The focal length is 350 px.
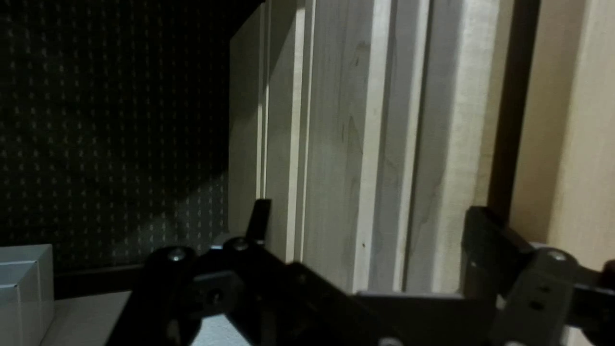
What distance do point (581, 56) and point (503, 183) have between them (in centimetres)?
6.0

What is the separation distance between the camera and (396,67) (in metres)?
0.197

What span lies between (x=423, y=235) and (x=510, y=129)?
64mm

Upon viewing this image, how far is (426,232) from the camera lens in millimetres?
176

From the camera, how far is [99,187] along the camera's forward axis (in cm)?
76.2

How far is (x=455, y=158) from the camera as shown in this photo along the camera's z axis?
16.0cm

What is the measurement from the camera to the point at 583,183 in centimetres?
13.3

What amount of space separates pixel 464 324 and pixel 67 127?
838 mm

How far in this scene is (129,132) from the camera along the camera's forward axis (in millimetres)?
764

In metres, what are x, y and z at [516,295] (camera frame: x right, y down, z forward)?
(0.052, 0.030, 0.089)

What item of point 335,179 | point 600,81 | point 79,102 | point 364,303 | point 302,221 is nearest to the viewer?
point 364,303

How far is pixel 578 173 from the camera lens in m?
0.132

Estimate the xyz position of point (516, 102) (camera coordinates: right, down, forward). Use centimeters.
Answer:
(9.2, -3.2, 15.7)

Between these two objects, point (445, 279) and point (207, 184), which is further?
point (207, 184)

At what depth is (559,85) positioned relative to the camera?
0.131 m

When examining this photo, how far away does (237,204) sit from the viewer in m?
0.687

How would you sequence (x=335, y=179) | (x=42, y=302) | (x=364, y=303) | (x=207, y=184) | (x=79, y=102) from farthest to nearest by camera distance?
(x=207, y=184), (x=79, y=102), (x=42, y=302), (x=335, y=179), (x=364, y=303)

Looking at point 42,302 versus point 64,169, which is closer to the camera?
point 42,302

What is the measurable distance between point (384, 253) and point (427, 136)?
78 millimetres

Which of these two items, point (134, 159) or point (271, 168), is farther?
point (134, 159)

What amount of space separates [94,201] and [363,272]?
0.725 meters

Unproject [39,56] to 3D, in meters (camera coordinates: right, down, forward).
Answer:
(-0.521, -0.228, 0.685)

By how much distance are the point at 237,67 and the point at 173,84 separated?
0.692 feet
